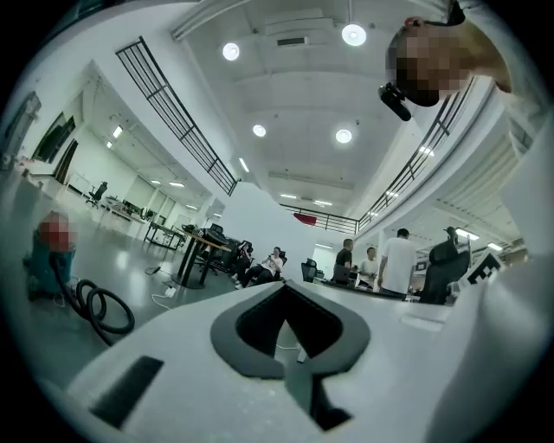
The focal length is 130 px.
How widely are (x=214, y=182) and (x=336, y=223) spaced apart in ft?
18.711

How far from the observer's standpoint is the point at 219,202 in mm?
4891

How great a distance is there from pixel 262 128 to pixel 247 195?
258.0cm

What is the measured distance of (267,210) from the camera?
470.4cm

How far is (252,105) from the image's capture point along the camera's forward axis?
4.120m

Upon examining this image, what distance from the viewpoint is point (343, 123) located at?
3.826 metres

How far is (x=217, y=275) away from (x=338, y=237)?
4.736 meters

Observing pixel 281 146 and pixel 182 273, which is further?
pixel 281 146

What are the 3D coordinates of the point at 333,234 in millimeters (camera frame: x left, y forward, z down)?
(-2291, 5339, 620)

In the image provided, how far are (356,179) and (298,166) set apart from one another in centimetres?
310.4

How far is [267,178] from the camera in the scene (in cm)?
830.8

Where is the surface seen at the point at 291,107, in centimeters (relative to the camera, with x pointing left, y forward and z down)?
(-40.4, 389.2, -409.3)

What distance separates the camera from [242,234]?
4.356 m

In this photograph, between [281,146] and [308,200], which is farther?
[308,200]

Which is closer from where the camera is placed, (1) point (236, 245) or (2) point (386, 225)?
(2) point (386, 225)

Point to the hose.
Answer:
(103, 306)

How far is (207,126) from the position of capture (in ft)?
11.679

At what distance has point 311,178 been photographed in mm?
7154
